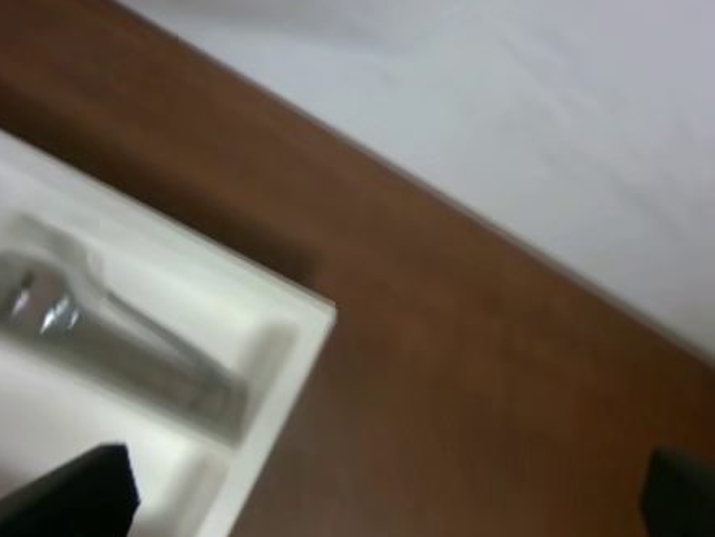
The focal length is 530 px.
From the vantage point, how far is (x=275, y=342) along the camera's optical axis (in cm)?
38.8

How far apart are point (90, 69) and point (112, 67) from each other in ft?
0.05

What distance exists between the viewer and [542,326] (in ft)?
1.58

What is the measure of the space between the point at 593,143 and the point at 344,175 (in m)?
0.21

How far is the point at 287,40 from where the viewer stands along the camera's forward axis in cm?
40.1

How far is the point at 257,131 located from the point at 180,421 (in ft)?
0.79

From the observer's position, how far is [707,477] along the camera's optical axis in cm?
7.5

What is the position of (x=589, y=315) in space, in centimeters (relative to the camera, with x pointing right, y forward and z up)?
(22.4, 49.9, -4.5)

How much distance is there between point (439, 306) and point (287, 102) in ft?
0.73

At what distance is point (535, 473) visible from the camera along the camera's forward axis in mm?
446

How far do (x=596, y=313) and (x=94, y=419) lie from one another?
43.8 cm

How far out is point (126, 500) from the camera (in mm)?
95

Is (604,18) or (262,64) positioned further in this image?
(262,64)

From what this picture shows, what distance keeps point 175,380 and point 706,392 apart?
19.69 inches

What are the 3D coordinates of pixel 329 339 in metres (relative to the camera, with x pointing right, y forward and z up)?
(-0.022, 0.432, -0.058)

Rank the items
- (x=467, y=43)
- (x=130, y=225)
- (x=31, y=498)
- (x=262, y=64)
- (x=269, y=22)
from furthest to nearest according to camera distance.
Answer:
1. (x=262, y=64)
2. (x=269, y=22)
3. (x=130, y=225)
4. (x=467, y=43)
5. (x=31, y=498)

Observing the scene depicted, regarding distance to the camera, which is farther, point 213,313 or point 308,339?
point 213,313

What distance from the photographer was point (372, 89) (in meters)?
0.41

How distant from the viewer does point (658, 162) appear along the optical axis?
0.34 meters

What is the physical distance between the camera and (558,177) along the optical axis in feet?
1.30

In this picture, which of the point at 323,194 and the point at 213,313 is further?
the point at 323,194

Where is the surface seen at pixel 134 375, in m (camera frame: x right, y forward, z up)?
(-0.158, 0.385, -0.077)

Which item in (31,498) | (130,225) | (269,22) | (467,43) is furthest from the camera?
(269,22)
